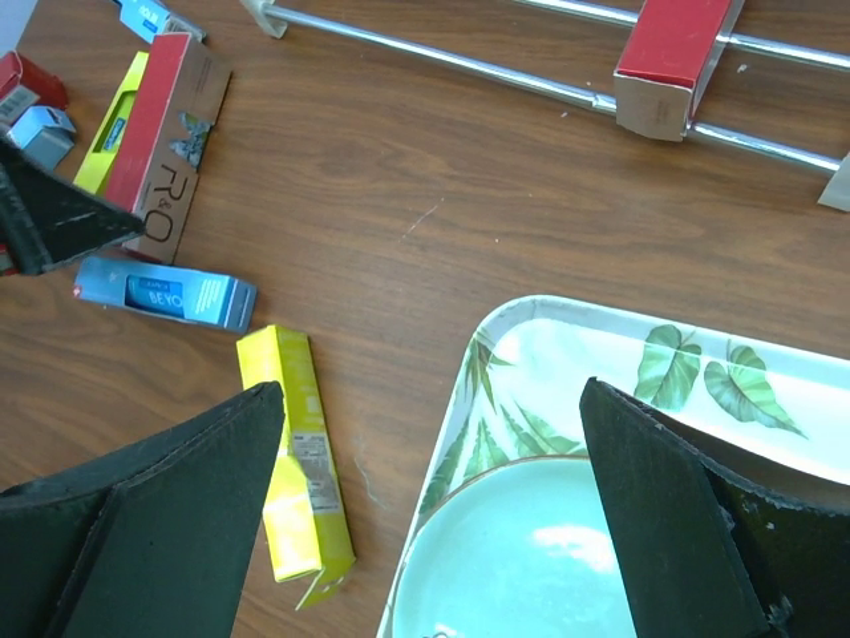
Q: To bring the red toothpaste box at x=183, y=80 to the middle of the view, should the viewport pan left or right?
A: Left.
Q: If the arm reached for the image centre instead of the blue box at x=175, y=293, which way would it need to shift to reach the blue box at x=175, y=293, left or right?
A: Left.
